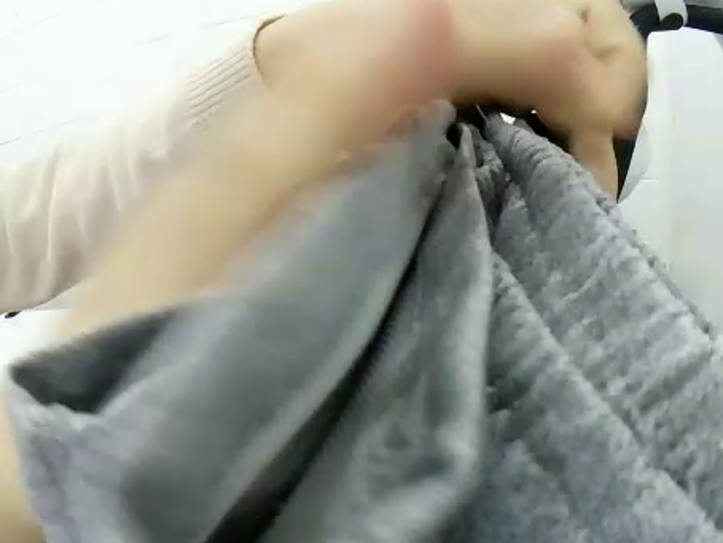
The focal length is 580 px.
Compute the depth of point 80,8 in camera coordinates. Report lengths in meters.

around 1.58 m

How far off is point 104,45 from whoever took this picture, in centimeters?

around 162 cm

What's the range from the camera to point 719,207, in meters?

around 1.47 m

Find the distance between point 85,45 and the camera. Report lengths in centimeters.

around 162 cm

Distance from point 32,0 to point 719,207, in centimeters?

around 228 cm

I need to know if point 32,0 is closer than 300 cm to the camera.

yep

